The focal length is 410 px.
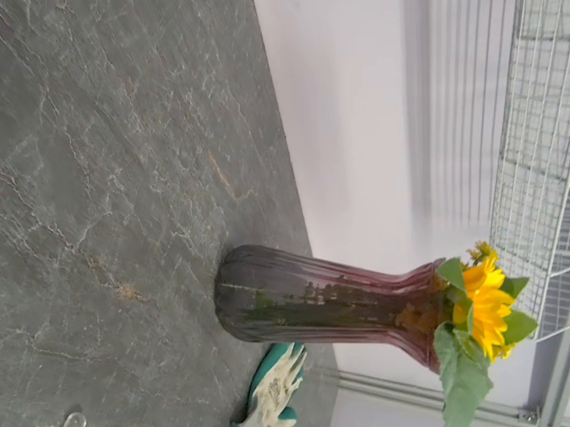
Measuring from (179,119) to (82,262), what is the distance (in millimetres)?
158

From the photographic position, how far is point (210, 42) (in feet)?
1.354

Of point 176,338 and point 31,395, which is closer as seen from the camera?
point 31,395

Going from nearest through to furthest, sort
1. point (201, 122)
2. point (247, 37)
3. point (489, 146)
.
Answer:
point (201, 122)
point (247, 37)
point (489, 146)

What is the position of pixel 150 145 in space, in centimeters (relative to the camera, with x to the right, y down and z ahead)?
(-11.3, -5.3, 32.7)

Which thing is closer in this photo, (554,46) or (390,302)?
(390,302)

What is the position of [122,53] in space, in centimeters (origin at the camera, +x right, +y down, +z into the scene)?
(-12.4, -11.3, 29.7)

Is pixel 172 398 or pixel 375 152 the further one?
pixel 375 152

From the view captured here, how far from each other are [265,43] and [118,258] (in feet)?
1.245

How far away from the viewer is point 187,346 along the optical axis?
0.378 meters

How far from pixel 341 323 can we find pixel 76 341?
0.788ft

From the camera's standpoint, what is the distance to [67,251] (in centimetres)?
24.7

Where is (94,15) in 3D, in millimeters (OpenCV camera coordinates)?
(-133, -129, 272)

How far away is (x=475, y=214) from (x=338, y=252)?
0.220 meters

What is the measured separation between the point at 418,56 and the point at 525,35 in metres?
0.104

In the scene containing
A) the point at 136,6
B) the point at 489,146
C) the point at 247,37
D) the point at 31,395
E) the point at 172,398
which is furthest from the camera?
the point at 489,146

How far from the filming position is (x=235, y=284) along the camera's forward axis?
1.392 ft

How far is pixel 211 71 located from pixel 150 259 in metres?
0.196

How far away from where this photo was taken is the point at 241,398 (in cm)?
48.8

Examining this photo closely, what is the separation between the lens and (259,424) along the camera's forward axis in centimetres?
51.2

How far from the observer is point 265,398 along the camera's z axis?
0.525 meters

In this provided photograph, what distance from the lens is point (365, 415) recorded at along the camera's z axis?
919 millimetres

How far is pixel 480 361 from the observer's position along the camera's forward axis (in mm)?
338
